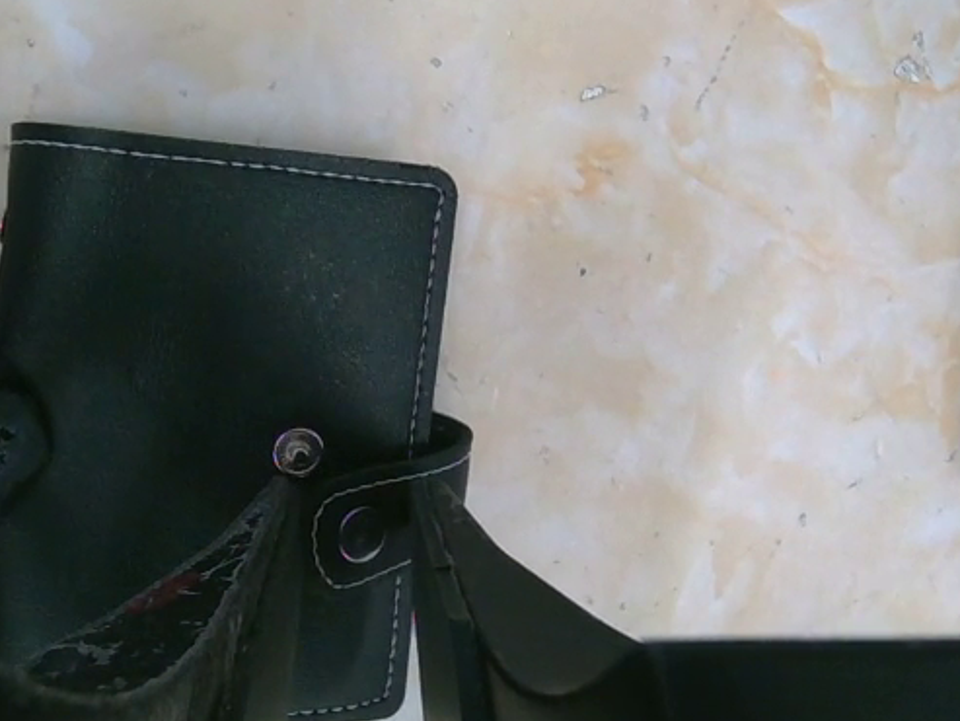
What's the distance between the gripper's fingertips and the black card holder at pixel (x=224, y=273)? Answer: 4.5 centimeters, roughly.
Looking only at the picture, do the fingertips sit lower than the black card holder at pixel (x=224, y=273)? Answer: Yes.
